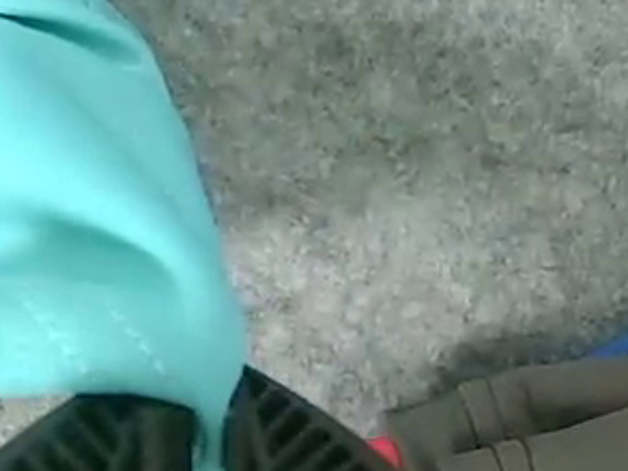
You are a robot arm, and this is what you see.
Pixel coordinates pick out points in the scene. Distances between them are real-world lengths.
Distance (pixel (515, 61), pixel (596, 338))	7.9 cm.
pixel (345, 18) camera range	24.0 cm.
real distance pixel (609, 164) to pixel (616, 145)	0.5 cm.
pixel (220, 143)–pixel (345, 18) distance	4.3 cm.
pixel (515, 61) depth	24.9 cm.
